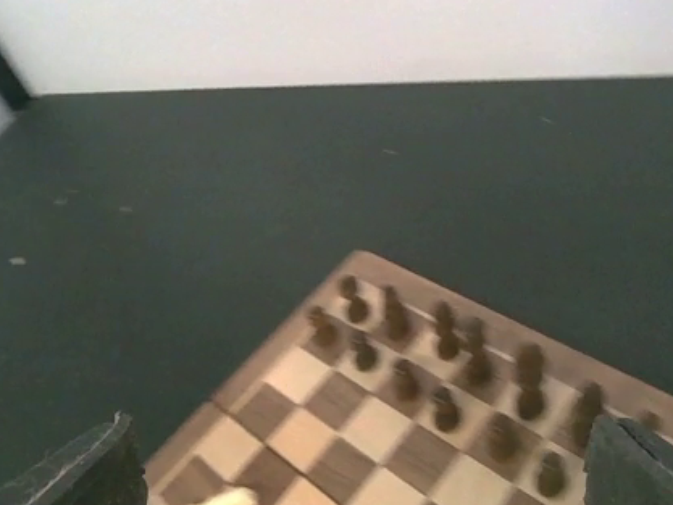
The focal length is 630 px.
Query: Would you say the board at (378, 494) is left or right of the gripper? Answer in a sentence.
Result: With the gripper as reference, the board at (378, 494) sits to the right.
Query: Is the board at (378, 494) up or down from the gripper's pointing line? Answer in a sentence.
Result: In the gripper's frame, the vertical direction toward the board at (378, 494) is down.
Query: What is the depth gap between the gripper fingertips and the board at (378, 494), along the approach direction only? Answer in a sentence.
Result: The forward distance from the fingertips along the gripper's pointing direction to the board at (378, 494) is 6.2 in.
